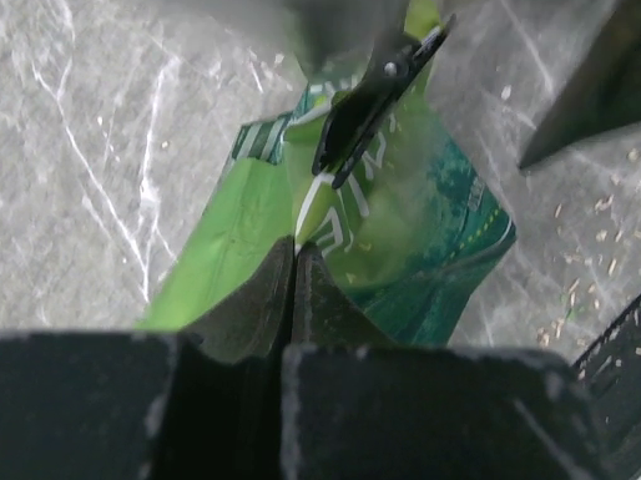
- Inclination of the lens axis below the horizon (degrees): 82 degrees
